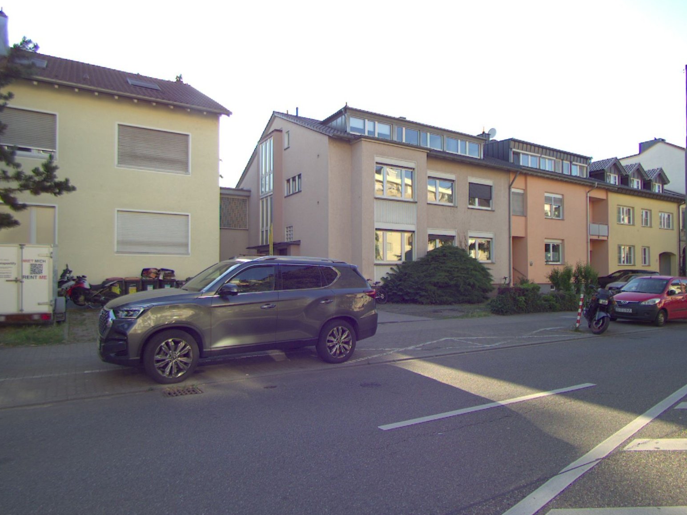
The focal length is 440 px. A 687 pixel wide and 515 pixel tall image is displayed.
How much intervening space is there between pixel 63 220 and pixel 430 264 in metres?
15.5

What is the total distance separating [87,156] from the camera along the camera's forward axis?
15.6 m

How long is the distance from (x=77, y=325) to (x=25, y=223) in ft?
21.3

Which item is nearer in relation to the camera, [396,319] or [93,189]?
[396,319]

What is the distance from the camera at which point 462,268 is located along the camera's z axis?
69.8ft

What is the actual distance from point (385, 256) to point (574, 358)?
17.4 m

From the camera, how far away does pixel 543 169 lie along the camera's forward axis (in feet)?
95.7

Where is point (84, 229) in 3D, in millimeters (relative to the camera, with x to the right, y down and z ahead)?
(-9388, -951, 15540)

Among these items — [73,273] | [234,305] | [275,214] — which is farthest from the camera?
[275,214]

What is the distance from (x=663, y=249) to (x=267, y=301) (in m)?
44.2

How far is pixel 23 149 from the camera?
14.7m

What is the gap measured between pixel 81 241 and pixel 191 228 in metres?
3.95

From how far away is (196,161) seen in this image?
17789 millimetres

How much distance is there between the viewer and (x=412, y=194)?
74.5 feet

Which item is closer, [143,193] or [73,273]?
[73,273]

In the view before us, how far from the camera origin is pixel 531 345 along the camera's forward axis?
958 cm

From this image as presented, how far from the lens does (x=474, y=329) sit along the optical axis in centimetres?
1196

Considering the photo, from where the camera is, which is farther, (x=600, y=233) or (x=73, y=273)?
(x=600, y=233)

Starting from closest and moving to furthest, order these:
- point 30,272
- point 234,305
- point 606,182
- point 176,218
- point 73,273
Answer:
point 234,305 < point 30,272 < point 73,273 < point 176,218 < point 606,182

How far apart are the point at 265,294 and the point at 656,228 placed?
42102 millimetres

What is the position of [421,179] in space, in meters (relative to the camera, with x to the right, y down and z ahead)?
(4.03, -3.90, 22.96)

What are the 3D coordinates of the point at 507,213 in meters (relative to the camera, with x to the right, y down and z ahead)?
(10.29, -2.68, 28.03)

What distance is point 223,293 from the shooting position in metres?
6.63
